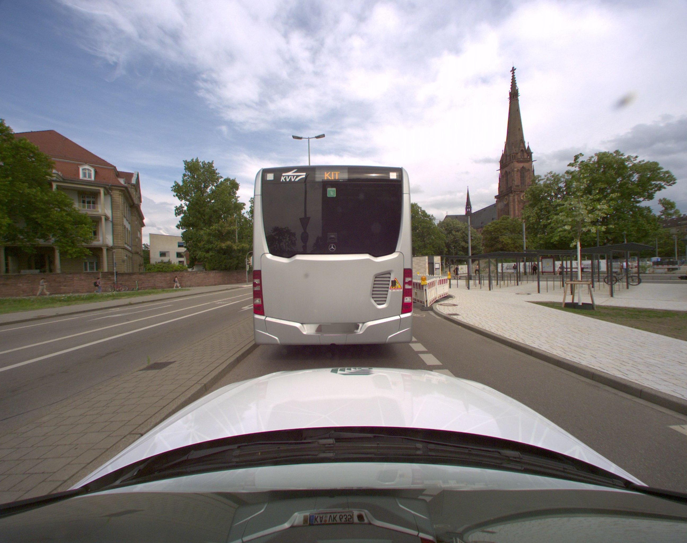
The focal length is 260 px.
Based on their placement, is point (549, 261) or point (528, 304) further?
point (549, 261)

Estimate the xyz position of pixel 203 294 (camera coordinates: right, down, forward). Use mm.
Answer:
(-13499, 2303, 23905)

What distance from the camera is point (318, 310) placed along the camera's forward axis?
389cm

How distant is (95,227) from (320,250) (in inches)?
1987

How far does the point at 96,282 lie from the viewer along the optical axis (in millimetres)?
26935

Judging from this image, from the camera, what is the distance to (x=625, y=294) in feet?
43.4

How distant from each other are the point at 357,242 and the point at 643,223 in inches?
2345

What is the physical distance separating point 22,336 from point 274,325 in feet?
33.1

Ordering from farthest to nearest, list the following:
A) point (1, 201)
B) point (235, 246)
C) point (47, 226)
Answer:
point (235, 246) > point (47, 226) > point (1, 201)

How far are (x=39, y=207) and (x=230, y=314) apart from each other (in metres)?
30.5

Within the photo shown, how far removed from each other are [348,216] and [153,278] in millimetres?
37651

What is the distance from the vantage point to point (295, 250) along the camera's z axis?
13.0 ft

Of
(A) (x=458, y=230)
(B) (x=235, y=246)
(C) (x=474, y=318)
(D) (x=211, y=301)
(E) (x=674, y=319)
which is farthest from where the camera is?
(A) (x=458, y=230)

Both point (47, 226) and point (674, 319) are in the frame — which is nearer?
point (674, 319)

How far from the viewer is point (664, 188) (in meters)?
39.2

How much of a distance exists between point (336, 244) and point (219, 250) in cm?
4288

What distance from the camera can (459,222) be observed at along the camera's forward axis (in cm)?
7640

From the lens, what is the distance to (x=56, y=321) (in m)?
11.1

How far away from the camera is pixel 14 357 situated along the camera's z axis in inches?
222

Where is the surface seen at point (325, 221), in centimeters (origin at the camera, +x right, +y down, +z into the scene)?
(-35, -73, 392)

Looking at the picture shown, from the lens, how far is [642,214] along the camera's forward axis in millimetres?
42366

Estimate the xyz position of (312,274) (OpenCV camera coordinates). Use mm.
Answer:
(-550, 65, 3904)
